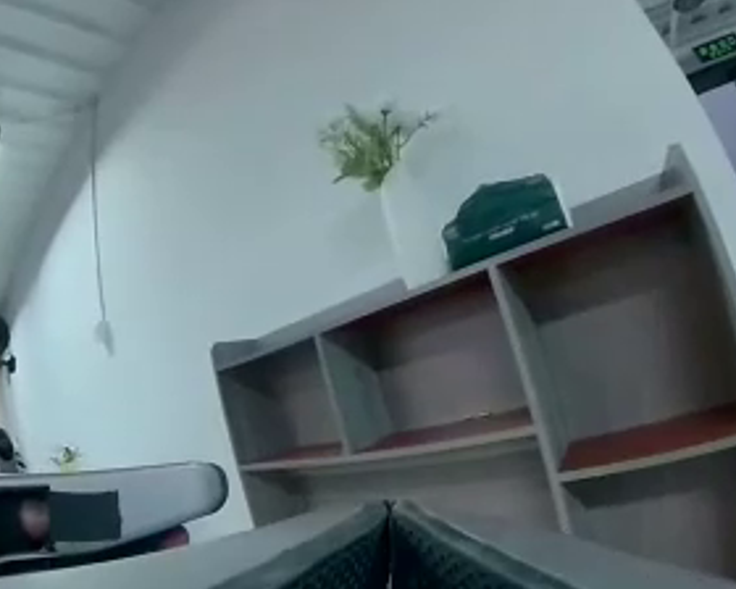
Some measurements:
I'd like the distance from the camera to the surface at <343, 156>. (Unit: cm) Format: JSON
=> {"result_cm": 58.5}
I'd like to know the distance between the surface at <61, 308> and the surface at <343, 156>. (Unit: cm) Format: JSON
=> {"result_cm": 209.7}
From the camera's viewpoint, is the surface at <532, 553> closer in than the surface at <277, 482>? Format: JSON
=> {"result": true}
